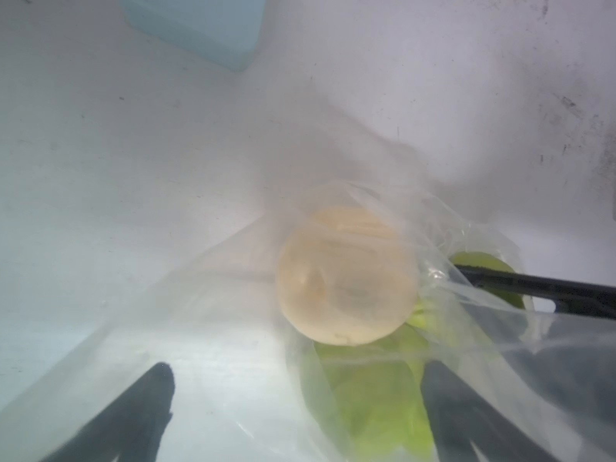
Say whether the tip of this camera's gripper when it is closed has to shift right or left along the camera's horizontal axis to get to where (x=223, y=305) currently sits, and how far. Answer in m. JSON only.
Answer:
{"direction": "left", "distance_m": 0.050}

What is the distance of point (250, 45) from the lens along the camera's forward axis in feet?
0.411

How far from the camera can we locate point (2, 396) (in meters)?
0.124

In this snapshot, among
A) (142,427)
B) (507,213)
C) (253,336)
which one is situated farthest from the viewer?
(507,213)

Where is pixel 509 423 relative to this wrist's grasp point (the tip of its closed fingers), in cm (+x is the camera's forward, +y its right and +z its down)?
(-2.8, 5.4, -0.4)

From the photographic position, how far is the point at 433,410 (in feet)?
0.296

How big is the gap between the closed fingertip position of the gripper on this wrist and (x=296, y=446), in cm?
15.0

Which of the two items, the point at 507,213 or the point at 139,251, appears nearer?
the point at 139,251

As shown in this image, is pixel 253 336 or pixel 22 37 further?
pixel 253 336

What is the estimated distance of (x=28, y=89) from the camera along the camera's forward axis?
0.112 meters

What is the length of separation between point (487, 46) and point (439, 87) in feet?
0.211

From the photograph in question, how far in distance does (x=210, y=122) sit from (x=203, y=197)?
0.040 m

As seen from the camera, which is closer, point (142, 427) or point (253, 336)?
point (142, 427)

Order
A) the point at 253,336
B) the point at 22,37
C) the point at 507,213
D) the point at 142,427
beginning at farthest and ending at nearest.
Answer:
1. the point at 507,213
2. the point at 253,336
3. the point at 22,37
4. the point at 142,427

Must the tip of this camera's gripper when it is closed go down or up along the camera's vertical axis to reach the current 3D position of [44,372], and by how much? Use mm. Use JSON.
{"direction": "down", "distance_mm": 20}

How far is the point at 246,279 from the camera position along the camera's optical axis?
165mm

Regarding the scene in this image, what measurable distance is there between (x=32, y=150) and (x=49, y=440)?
0.471ft

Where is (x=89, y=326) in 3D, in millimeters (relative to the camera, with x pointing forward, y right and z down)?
(134, -117, 48)

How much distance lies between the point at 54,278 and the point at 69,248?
16mm

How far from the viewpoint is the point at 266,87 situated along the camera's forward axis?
0.502 feet

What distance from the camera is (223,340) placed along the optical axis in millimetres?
166

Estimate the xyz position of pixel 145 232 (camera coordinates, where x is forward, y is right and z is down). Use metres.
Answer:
(0.138, -0.089, 0.001)

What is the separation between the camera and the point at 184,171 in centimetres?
14.2

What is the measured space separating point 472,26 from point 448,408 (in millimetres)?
259

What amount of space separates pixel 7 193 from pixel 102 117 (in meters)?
0.053

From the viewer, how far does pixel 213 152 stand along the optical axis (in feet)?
0.481

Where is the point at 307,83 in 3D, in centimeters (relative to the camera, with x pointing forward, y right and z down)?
(16.3, -0.1, -8.7)
